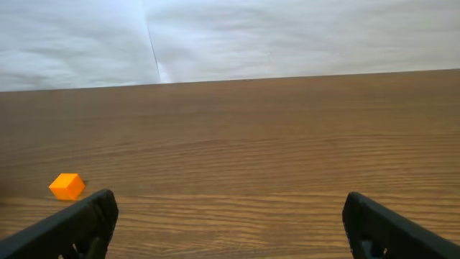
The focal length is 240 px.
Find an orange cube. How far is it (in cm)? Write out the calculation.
Position in the image: (67, 185)
Edges: (58, 176), (77, 196)
Size in pixels = √((77 - 58)² + (196 - 176)²) = 28 px
Real size ≈ 3.9 cm
Depth = focal length × real size / size in pixels = 240 × 3.9 / 28 = 33.4 cm
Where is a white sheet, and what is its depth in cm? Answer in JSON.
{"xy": [75, 42], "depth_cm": 60.0}
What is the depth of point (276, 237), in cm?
26.3
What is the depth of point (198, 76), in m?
0.635
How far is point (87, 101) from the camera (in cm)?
59.1
